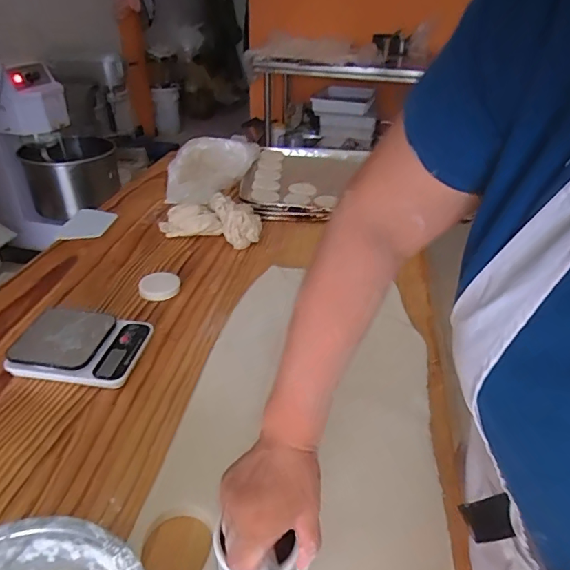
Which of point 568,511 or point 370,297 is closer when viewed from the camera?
point 568,511

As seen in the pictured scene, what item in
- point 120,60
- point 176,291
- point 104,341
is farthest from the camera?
point 120,60

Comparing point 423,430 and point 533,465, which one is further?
point 423,430

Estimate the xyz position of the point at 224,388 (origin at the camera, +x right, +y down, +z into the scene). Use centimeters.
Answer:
(-7.1, 12.2, 53.4)

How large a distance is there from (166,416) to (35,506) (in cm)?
16.9

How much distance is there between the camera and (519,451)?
0.24 m

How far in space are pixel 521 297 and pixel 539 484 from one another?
0.317ft

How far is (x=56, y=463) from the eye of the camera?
1.747ft

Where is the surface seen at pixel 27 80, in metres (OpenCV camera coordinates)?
(-0.627, -0.498, 1.098)

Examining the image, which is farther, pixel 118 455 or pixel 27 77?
pixel 27 77

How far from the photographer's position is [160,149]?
1581 mm

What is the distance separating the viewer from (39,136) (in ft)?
4.13

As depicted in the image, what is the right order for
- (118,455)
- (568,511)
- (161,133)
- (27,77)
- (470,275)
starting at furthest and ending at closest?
(161,133) → (27,77) → (118,455) → (470,275) → (568,511)

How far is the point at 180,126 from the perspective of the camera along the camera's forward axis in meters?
1.60

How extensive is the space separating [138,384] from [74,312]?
164 millimetres

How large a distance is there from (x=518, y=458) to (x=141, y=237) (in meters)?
0.78

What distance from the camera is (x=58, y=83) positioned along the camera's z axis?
115.7 cm

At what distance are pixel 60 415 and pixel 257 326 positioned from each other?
28.6 cm

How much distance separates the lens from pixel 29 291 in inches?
29.57

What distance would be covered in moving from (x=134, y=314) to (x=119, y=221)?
279mm

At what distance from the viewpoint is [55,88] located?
1161 millimetres

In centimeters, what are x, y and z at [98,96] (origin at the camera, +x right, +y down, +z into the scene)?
(-53.0, -53.6, 128.0)

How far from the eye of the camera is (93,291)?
0.77 meters
